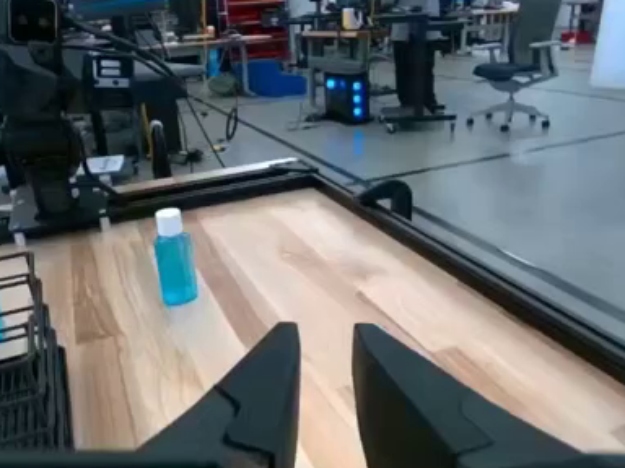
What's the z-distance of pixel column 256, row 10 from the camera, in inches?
204.4
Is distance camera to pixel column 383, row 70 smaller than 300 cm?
No
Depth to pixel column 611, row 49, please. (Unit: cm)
558.5
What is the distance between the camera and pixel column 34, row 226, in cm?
65.4
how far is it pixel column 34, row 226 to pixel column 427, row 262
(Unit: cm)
48.6
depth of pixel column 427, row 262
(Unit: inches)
22.4
